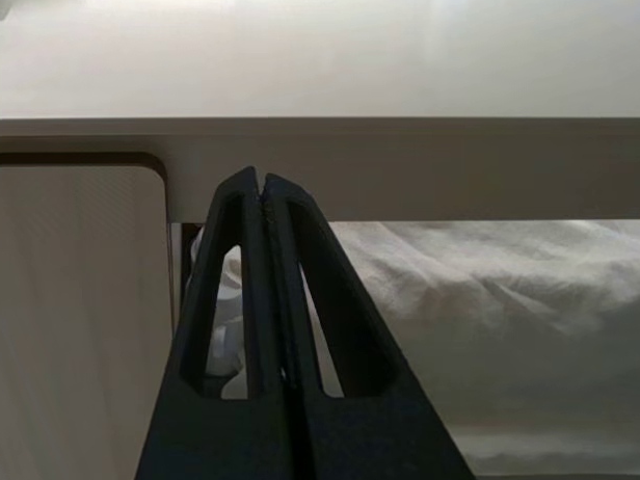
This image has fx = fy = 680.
Prompt: Estimate the real-world distance between pixel (501, 127) and the white cloth at (577, 339).
Response: Taking depth into account, pixel (501, 127) and the white cloth at (577, 339) are 17.5 inches apart.

Prompt: Distance of pixel (590, 230) from the lens?
Response: The photo places pixel (590, 230) at a depth of 34.7 inches.

Prompt: What's the distance between pixel (459, 311) and pixel (590, 230)?
Response: Pixel (459, 311) and pixel (590, 230) are 7.6 inches apart.

Prompt: Next, the distance between pixel (412, 191) and pixel (49, 328).
Response: Pixel (412, 191) and pixel (49, 328) are 12.9 inches apart.

